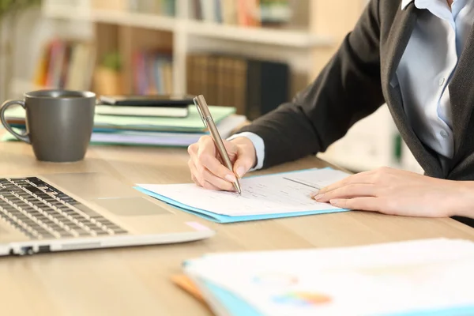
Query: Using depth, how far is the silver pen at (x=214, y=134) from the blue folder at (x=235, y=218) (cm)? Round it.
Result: 18 cm
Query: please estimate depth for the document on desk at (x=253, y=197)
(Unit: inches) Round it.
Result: 55 in
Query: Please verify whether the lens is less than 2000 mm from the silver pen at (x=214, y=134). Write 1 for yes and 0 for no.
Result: 1
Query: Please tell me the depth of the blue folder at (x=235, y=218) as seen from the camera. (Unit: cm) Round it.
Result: 131 cm
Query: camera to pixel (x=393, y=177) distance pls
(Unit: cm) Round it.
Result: 138 cm
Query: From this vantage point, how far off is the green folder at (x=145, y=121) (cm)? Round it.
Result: 176 cm
